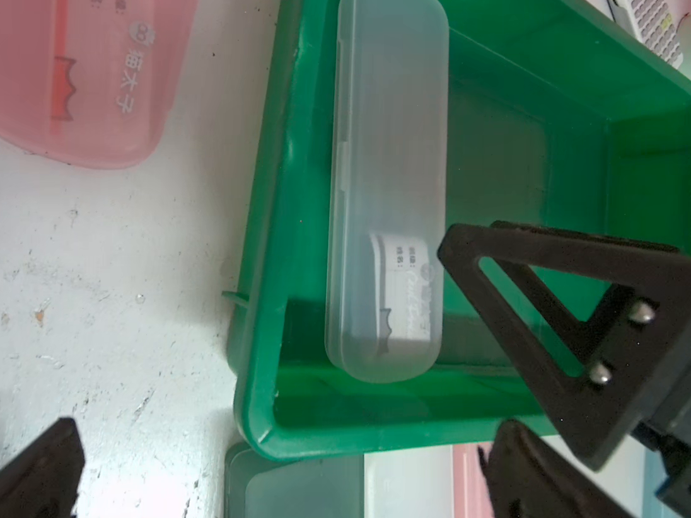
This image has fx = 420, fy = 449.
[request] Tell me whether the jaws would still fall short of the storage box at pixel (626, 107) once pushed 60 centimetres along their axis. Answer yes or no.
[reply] no
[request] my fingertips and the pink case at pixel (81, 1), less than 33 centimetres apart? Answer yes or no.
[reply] yes
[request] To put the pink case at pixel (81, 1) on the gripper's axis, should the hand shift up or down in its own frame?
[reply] up
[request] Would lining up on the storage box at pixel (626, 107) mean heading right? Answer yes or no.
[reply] yes
